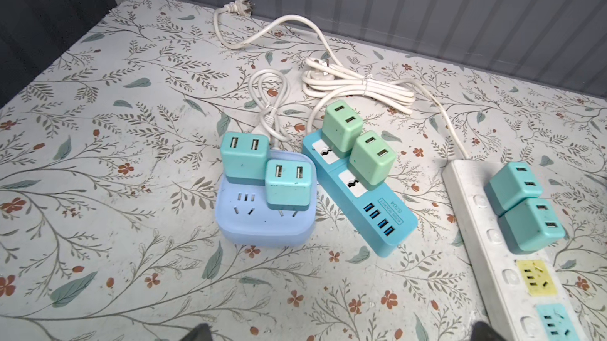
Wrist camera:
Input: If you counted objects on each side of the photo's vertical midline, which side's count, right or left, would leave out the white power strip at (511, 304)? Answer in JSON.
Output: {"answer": "left"}
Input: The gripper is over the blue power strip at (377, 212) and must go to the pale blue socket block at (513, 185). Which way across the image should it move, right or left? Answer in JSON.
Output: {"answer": "right"}
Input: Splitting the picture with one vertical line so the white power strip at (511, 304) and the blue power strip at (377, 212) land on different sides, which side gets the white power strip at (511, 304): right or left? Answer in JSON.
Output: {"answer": "right"}
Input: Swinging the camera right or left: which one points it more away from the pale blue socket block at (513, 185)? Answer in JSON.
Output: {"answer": "left"}
